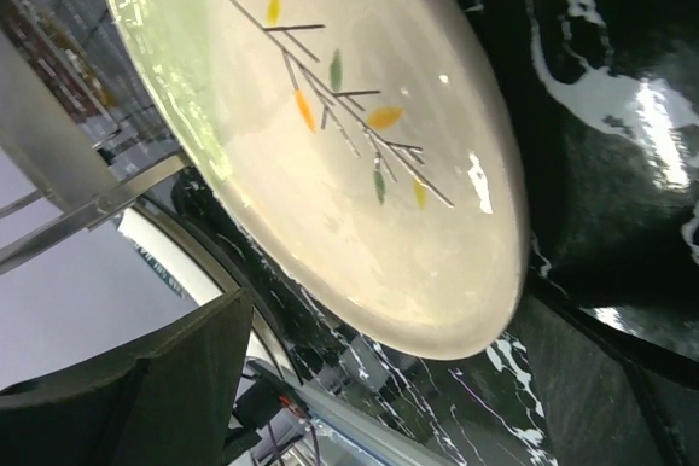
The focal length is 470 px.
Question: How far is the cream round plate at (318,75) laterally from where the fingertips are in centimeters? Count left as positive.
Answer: 2.0

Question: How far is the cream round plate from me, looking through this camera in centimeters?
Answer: 13.9

